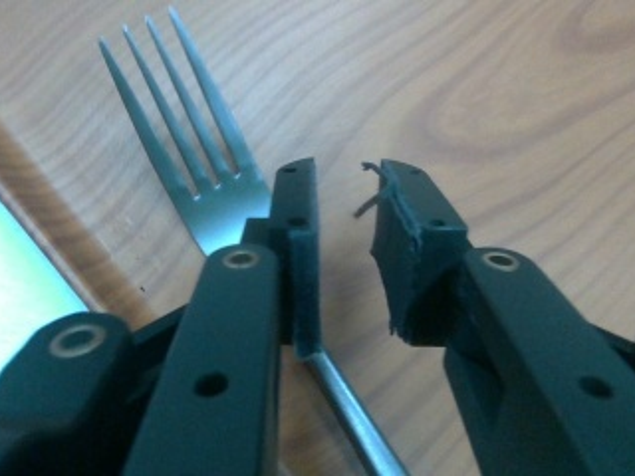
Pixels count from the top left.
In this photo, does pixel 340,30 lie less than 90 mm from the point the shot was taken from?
no
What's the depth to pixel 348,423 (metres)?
0.117 m
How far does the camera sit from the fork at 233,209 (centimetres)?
11.5 cm
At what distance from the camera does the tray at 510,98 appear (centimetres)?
14.0 cm
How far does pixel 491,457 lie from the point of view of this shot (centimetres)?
6.6 cm
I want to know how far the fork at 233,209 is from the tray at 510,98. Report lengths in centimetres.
9.7 cm
